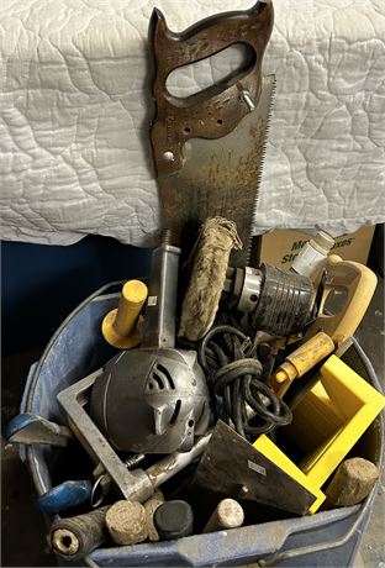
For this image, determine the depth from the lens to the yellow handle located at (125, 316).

Roughly 5 feet from the viewpoint.

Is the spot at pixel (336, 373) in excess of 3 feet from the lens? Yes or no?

Yes.

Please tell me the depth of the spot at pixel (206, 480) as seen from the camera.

The camera is 4 feet from the spot at pixel (206, 480).

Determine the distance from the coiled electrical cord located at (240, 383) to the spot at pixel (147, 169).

Around 1 foot.

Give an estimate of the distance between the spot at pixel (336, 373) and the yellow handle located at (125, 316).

That's roughly 1 foot.

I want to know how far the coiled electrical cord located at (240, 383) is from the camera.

That's 4 feet.

